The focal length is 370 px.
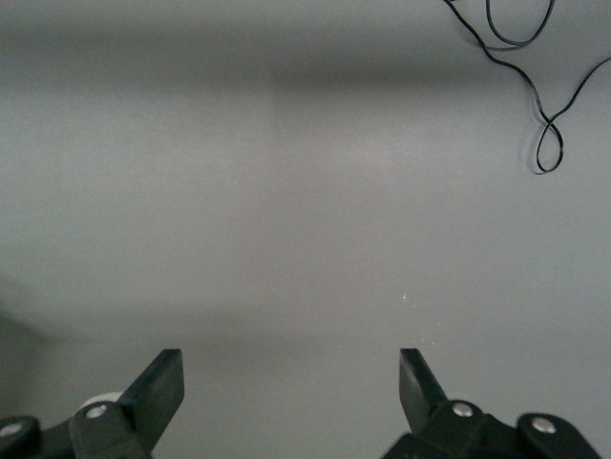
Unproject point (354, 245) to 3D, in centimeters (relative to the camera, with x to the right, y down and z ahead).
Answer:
(7.1, 2.2, 56.2)

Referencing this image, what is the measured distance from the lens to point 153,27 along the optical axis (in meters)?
0.538

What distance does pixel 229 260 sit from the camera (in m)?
0.568

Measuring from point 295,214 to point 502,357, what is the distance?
0.394 meters

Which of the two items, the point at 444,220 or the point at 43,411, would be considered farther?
the point at 43,411

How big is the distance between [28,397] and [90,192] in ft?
1.150

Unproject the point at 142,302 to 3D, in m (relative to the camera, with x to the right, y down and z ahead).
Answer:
(-0.259, 0.112, 0.577)

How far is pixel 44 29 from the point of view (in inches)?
21.29

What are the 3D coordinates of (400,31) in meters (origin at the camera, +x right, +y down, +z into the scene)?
(0.134, -0.291, 0.534)

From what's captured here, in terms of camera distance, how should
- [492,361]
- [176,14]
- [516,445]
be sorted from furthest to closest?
[492,361]
[176,14]
[516,445]

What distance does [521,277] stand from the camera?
22.18 inches

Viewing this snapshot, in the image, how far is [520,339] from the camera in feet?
1.878

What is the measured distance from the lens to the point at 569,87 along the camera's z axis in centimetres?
53.7

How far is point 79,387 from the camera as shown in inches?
23.27

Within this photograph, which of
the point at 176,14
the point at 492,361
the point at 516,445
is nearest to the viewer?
the point at 516,445

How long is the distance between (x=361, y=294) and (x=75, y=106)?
1.695ft

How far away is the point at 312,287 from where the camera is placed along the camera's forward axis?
56.9 cm

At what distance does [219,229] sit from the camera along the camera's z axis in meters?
0.564

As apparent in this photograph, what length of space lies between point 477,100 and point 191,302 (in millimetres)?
529

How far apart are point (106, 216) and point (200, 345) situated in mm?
248

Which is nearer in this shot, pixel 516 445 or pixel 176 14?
pixel 516 445

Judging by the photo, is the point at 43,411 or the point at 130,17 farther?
the point at 43,411

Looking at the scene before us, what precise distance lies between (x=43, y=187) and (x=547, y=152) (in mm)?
766
